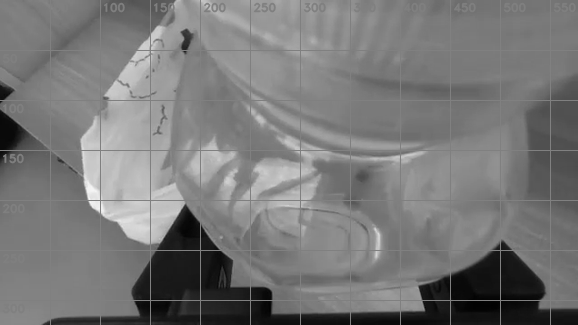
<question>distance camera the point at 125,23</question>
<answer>613 mm.</answer>
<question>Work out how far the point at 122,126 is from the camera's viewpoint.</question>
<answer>354 mm.</answer>
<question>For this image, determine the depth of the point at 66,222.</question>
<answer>1225 mm.</answer>
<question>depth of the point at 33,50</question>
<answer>581 mm.</answer>
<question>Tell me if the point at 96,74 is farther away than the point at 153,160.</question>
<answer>Yes.</answer>
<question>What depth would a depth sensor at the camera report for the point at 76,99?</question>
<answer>524 mm.</answer>
